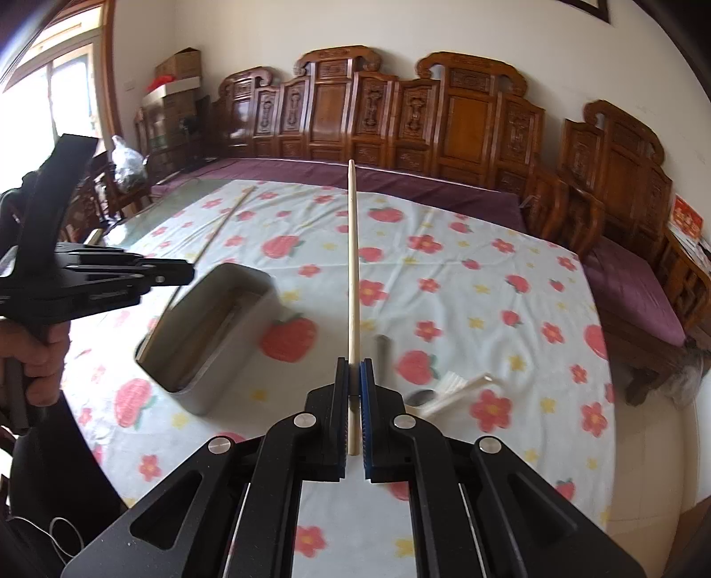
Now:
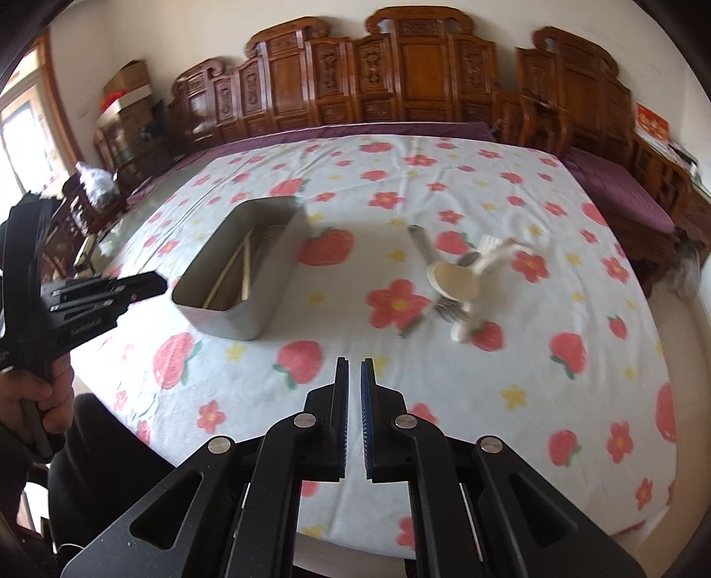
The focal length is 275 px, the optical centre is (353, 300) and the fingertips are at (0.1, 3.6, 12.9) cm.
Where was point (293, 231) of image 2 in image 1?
[262, 310]
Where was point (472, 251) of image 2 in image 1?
[429, 388]
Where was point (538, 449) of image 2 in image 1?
out of view
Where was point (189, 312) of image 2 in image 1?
[145, 374]
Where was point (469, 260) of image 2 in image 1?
[422, 399]
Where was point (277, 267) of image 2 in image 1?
[235, 348]
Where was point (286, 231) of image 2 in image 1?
[256, 308]
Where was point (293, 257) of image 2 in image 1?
[254, 340]
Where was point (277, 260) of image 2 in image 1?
[238, 339]
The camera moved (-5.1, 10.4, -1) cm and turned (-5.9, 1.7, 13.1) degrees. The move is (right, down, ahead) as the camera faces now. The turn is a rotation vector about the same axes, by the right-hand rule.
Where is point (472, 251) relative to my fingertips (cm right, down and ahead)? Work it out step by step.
Match in image 1: (429, 388)
Lens distortion: too large to triangulate
Depth ~ 32.1 cm
Right of the camera ~ 15.0 cm
Down from the camera ~ -6.1 cm
From the fingertips = (right, down, depth) - fingertips = (15.0, -6.1, 32.1) - (0.1, 3.6, 12.9) = (14.9, -9.7, 19.2) cm
Between the fingers? no
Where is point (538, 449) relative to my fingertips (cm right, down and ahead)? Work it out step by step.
Match in image 1: out of view, so can't triangulate
Depth ~ 16.8 cm
Right of the camera ~ 15.8 cm
Down from the camera ~ 12.8 cm
From the fingertips = (right, down, depth) - fingertips = (15.8, 12.8, 16.8) - (0.1, 3.6, 12.9) = (15.7, 9.2, 3.9) cm
Between the fingers? no
